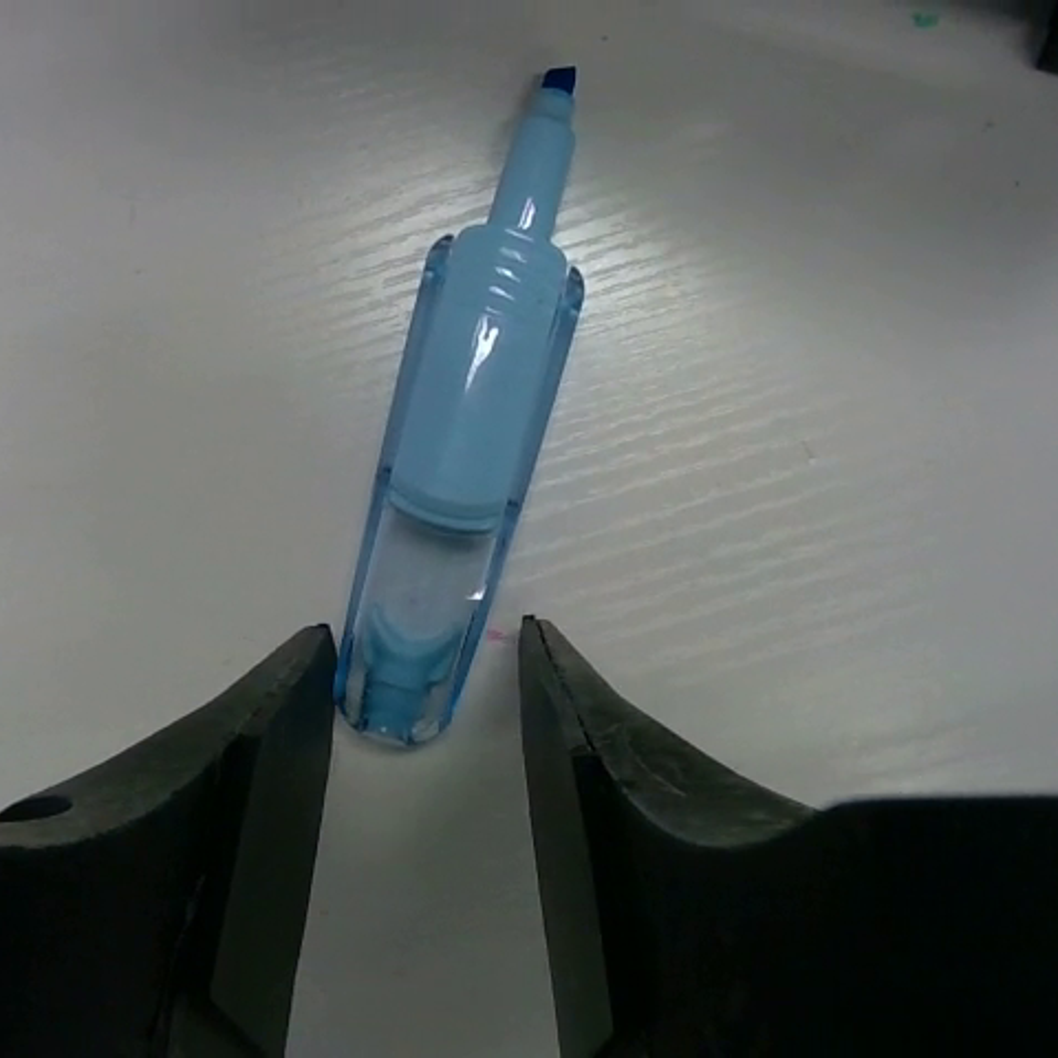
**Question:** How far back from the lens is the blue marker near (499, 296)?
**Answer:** 13.1 cm from the camera.

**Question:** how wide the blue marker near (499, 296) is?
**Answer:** Probably around 2.5 cm.

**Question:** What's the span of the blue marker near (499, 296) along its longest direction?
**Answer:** Probably 11.4 cm.

